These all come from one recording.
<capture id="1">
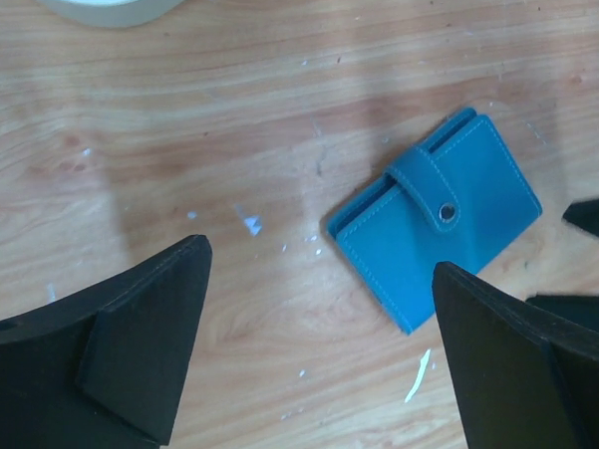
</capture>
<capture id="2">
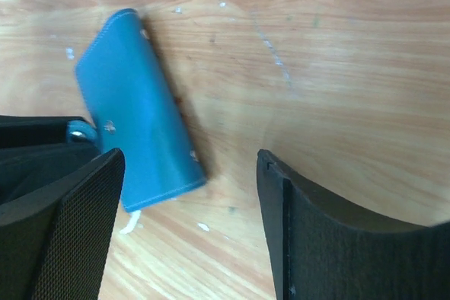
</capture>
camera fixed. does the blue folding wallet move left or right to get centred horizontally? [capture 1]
left

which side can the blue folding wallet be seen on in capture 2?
left

